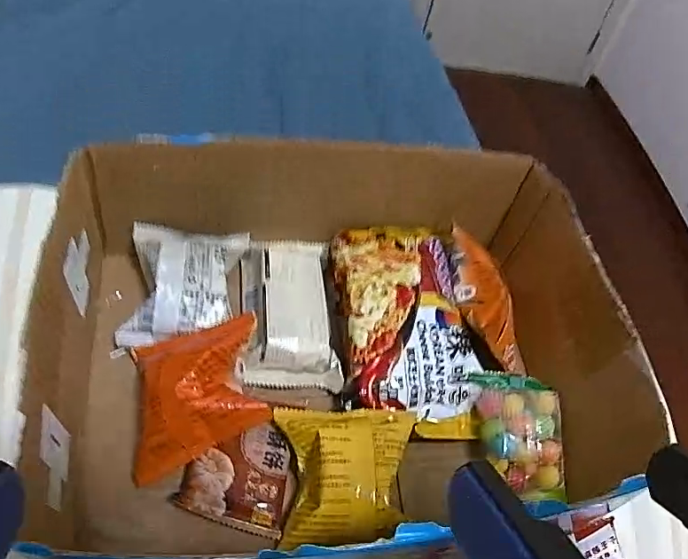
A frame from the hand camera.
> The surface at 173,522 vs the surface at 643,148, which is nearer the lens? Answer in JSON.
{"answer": "surface at 173,522"}
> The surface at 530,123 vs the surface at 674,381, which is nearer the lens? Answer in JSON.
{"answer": "surface at 674,381"}
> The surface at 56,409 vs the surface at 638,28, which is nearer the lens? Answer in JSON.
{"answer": "surface at 56,409"}
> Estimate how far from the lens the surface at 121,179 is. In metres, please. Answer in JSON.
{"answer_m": 0.33}
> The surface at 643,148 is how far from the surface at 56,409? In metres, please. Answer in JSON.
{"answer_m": 2.12}
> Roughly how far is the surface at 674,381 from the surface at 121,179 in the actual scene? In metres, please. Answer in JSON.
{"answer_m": 1.56}
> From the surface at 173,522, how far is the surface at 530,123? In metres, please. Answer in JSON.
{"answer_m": 1.85}
